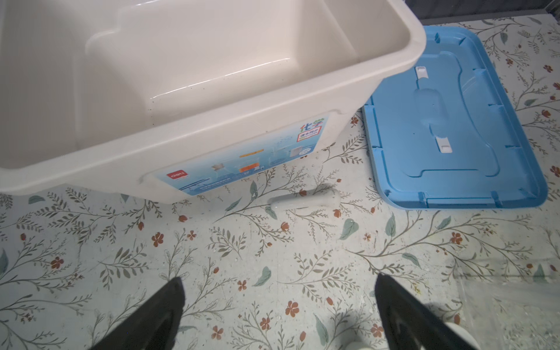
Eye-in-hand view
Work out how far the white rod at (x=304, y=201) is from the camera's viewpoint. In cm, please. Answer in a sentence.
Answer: The range from the camera to the white rod at (x=304, y=201) is 27.0 centimeters.
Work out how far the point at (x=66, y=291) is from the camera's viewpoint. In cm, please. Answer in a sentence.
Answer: The range from the camera to the point at (x=66, y=291) is 24.7 centimeters.
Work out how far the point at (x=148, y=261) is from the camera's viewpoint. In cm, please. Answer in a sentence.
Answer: The range from the camera to the point at (x=148, y=261) is 25.9 centimeters.
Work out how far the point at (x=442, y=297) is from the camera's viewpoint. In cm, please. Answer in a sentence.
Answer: The range from the camera to the point at (x=442, y=297) is 25.1 centimeters.
